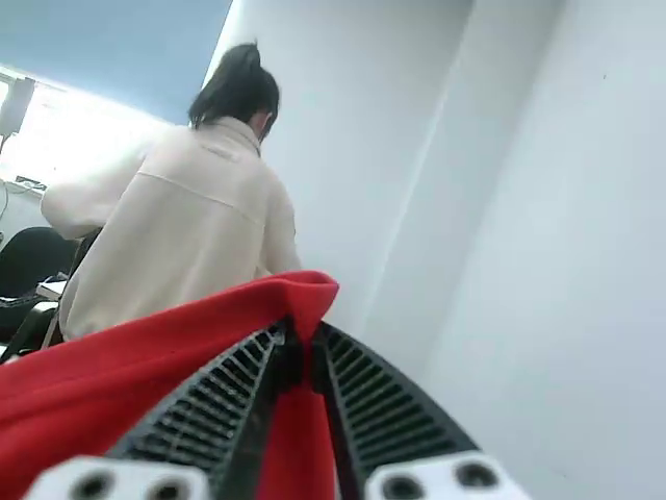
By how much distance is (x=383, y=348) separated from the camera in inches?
68.47

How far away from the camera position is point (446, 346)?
4.870ft

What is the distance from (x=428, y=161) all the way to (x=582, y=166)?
2.170 feet

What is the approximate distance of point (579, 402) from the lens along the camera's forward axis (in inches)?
36.11

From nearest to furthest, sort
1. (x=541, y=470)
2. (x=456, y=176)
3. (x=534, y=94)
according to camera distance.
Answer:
(x=541, y=470) → (x=534, y=94) → (x=456, y=176)

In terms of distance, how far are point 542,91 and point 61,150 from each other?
2033 mm

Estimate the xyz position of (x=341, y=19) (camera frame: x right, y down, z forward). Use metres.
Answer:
(0.060, -0.925, 1.964)

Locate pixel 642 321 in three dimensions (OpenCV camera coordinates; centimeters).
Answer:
(56.5, 14.0, 85.0)

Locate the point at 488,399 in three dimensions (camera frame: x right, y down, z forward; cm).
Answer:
(40.6, 39.4, 119.8)

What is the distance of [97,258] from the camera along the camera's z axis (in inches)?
40.63

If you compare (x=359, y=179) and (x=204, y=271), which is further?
(x=359, y=179)

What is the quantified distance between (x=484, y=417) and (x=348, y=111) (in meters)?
1.288

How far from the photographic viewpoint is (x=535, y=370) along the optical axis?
1.071 m

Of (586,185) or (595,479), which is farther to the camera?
(586,185)

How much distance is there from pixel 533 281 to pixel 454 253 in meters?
0.476

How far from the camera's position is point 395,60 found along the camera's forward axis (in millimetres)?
1938

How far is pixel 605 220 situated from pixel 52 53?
2210mm

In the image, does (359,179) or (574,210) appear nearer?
(574,210)

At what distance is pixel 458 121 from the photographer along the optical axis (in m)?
1.727

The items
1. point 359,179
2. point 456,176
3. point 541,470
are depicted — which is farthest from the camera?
point 359,179

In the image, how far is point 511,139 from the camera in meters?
1.558

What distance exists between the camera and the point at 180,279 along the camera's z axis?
105.6 centimetres

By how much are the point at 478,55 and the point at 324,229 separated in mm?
874
